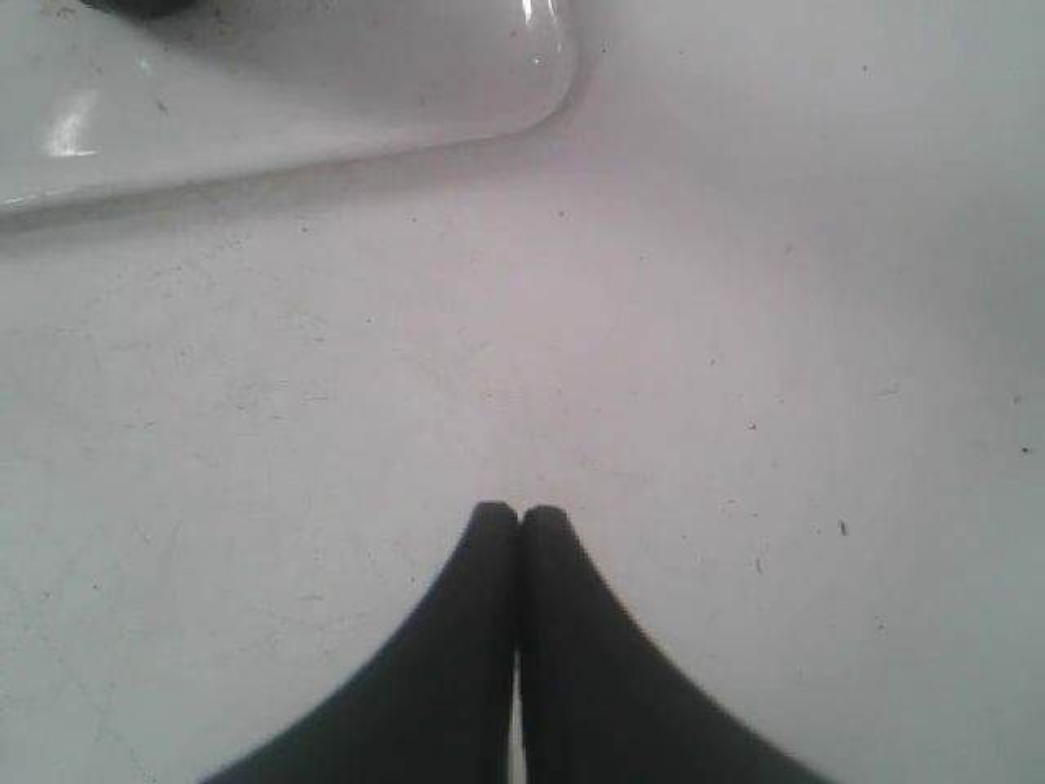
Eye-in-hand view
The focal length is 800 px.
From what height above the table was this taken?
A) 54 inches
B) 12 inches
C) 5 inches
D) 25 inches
B) 12 inches
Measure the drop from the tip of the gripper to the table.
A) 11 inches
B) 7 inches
B) 7 inches
